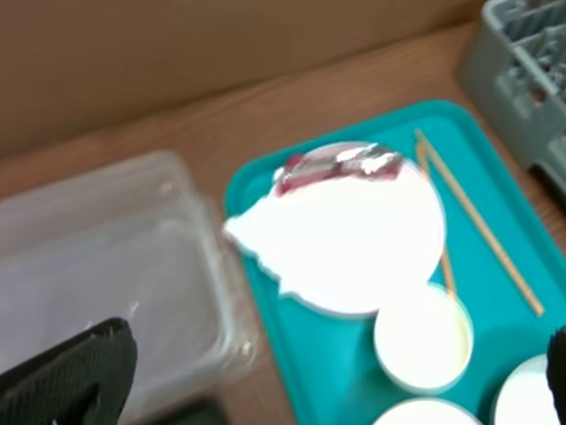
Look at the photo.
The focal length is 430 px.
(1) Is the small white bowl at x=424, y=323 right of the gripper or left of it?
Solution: Right.
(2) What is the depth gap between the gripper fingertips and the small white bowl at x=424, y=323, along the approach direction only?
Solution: 19 cm.
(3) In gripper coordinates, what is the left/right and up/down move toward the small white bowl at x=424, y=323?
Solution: 7 cm to the right and 18 cm down.
